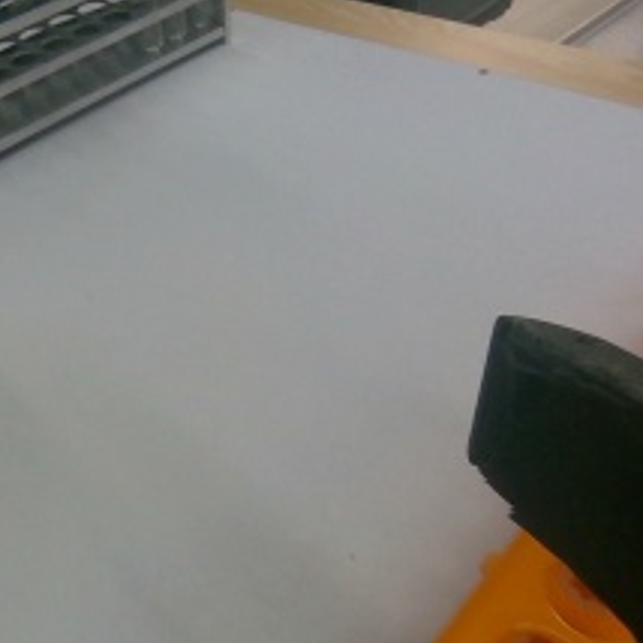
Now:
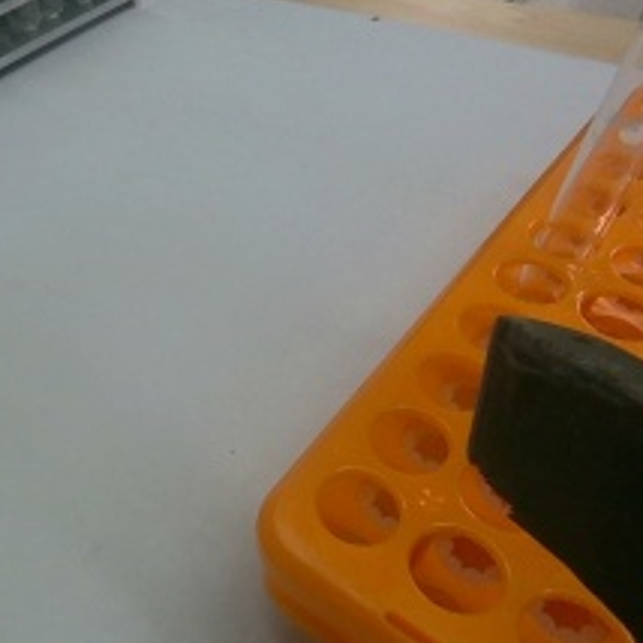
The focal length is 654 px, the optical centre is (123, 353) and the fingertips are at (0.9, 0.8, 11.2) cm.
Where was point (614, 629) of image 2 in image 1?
out of view
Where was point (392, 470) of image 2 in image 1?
[576, 634]
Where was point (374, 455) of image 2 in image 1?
[555, 614]
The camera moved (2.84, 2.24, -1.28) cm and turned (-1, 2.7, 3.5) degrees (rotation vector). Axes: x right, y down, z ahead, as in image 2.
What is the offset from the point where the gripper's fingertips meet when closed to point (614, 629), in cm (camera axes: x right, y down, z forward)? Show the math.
Match in image 1: out of view, so can't triangulate
Estimated depth ≈ 12.4 cm
Right of the camera = (x − centre x) × depth ÷ focal length = (614 − 123) × 12.4 ÷ 654 = 9.3 cm
Down from the camera = (y − centre y) × depth ÷ focal length = (629 − 353) × 12.4 ÷ 654 = 5.2 cm
Offset = (right, down, depth) − fingertips = (9.3, 5.2, 12.4) − (0.9, 0.8, 11.2) = (8.4, 4.4, 1.2) cm
Between the fingers? no
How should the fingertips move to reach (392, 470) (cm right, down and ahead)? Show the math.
Match in image 1: (576, 634)
Lens distortion: small
Without the rotation = (576, 634) rotated by (1, -2.7, -3.5) degrees = (544, 586)
Shift in x = 544 − 392 = 152 px
Pixels from centre = 544 − 123 = 421 px
Depth = (focal length × move right − pixels from centre × move ahead) ÷ shift = (654 × 2.84 − 421 × (-1.28)) ÷ 152 = (1857.36 − (-538.88)) ÷ 152 = 2396.24 ÷ 152 = 15.8 cm
Right of the camera = (x − centre x) × depth ÷ focal length = (392 − 123) × 15.8 ÷ 654 = 6.5 cm
Down from the camera = (y − centre y) × depth ÷ focal length = (470 − 353) × 15.8 ÷ 654 = 2.8 cm
Offset = (right, down, depth) − fingertips = (6.5, 2.8, 15.8) − (0.9, 0.8, 11.2) = (5.6, 2.0, 4.6) cm
Between the fingers? no
